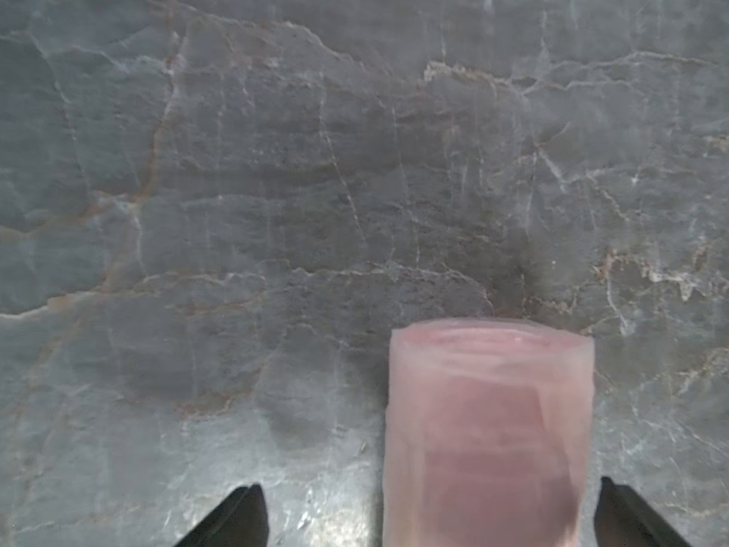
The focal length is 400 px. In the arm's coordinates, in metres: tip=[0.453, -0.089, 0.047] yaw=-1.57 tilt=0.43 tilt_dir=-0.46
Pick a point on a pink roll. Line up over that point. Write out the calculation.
Pink roll: at (485, 447)
Going straight down, the gripper lands at: (425, 513)
Error right in the image: about 0.012 m
Error up in the image: about 0.019 m
Image right, in the arm's axes = (cos(yaw), sin(yaw)) = (cos(-1.57), sin(-1.57)) = (0.001, -1.000)
Image up, in the arm's axes = (-sin(yaw), cos(yaw)) = (1.000, 0.001)
Move = error right * image right + error up * image up = 0.012 * (0.001, -1.000) + 0.019 * (1.000, 0.001) = (0.019, -0.012) m
New position = tip + move = (0.453, -0.089) + (0.019, -0.012) = (0.472, -0.101) m
Length of the move = sqrt(0.019^2 + (-0.012)^2) = 0.022 m
Lined up already (within 0.02 m)? 0.022 >= 0.02, so no
